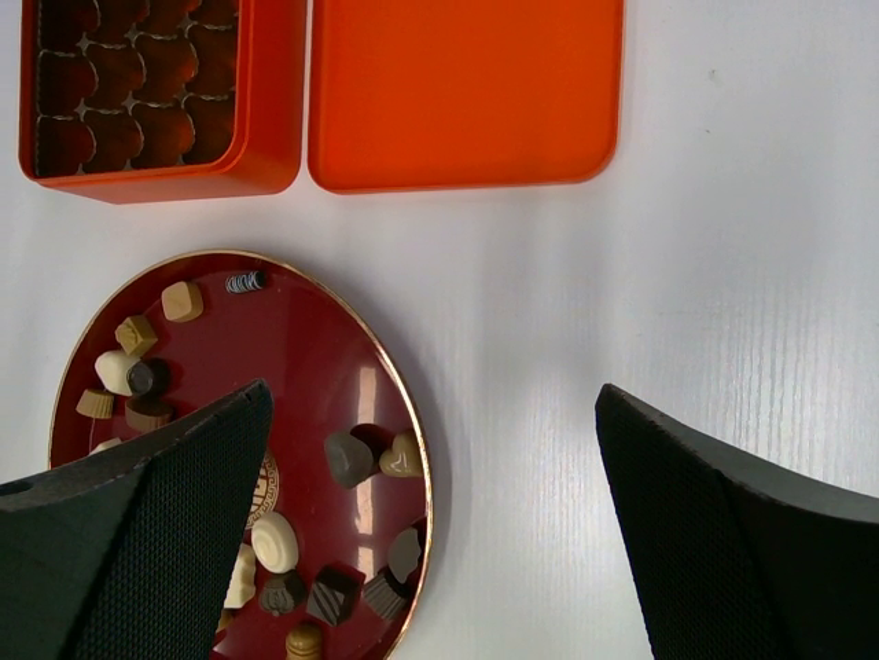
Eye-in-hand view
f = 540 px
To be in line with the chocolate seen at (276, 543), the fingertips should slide 100 mm left.
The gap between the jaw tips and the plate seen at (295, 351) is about 217 mm.
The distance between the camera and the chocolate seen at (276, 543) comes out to 334 mm.
